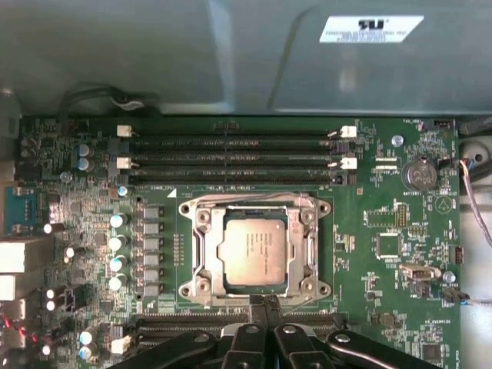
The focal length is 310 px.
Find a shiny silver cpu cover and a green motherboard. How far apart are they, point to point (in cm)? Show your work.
Shiny silver cpu cover: at (207, 257), depth ≈ 20.0 cm
Green motherboard: at (384, 224), depth ≈ 20.9 cm
Offset across the image ≈ 12.3 cm
Depth offset = 20.9 - 20.0 = 0.9 cm
Straight-line distance = √(offset across the image² + depth offset²) = √(12.3² + 0.9²) = 12.3 cm
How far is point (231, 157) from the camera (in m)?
0.206
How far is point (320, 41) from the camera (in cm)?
11.1
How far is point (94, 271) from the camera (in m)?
0.205
